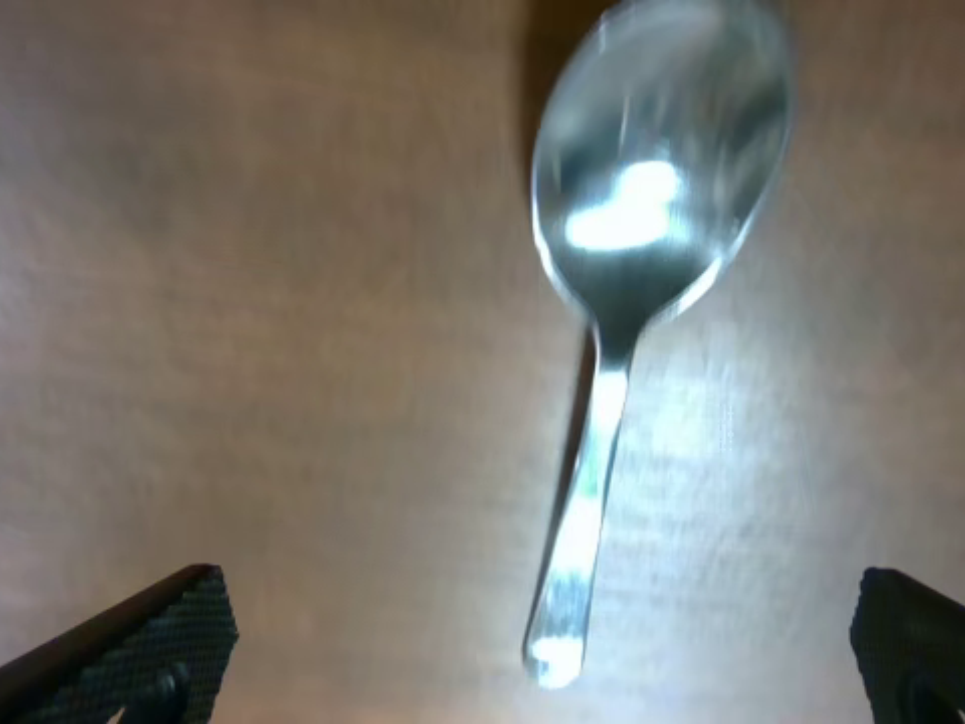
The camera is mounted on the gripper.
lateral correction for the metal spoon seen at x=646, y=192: Right.
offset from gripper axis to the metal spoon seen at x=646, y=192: Right by 20mm; up by 50mm.
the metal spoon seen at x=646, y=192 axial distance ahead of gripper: 46mm.
